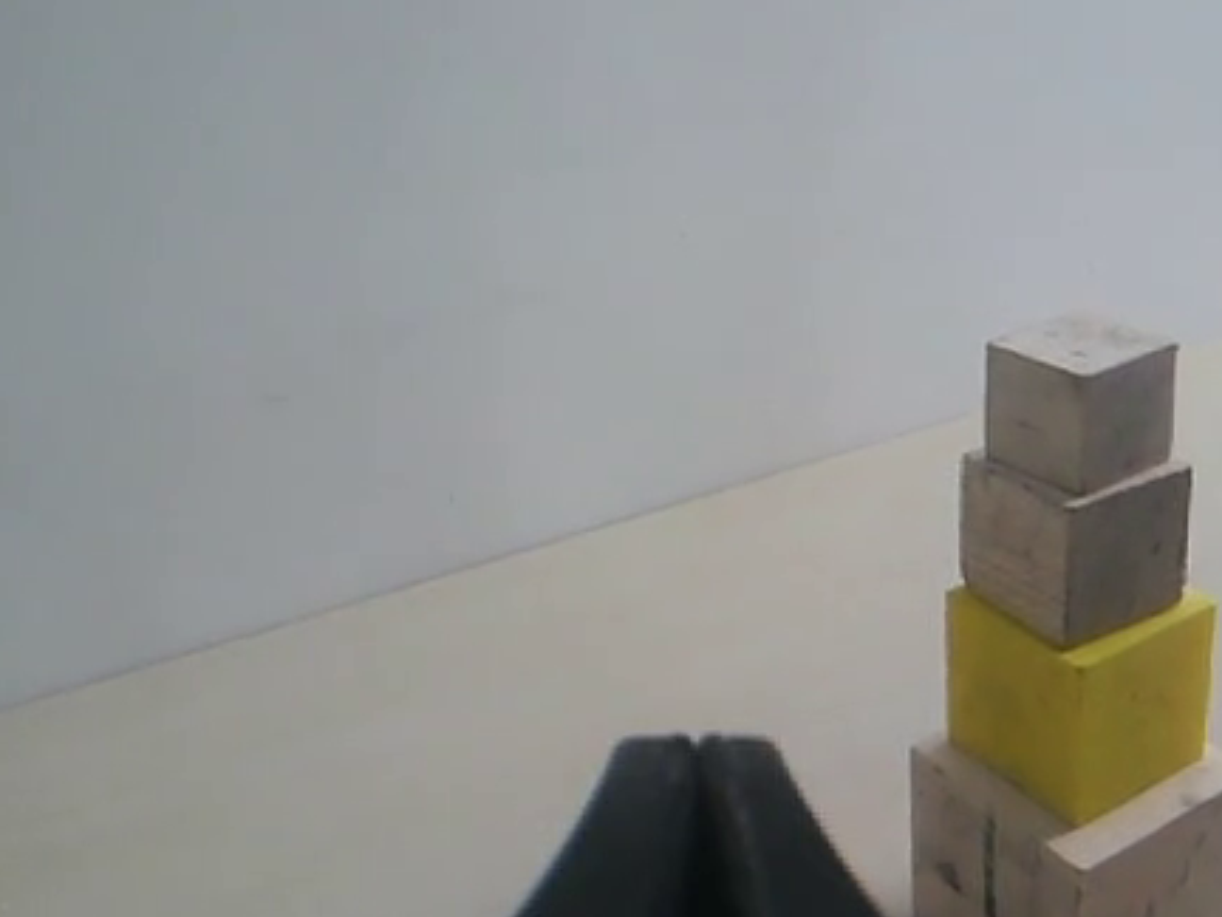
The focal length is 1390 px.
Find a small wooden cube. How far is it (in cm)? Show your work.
Location: (1079, 389)
Edge pixels: (985, 402), (1172, 409)
Size in the image = sqrt((1172 - 985)^2 + (409 - 402)^2) = 187 px
Real size: about 5.3 cm
Depth = focal length * real size / size in the image = 1390 * 5.3 / 187 = 39.4 cm
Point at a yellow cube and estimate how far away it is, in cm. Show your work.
Location: (1090, 723)
Edge pixels: (947, 703), (1207, 707)
Size in the image = sqrt((1207 - 947)^2 + (707 - 703)^2) = 260 px
Real size: about 8.3 cm
Depth = focal length * real size / size in the image = 1390 * 8.3 / 260 = 44.4 cm
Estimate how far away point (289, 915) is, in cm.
54.6
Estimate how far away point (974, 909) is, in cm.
48.1
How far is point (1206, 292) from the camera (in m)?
0.989
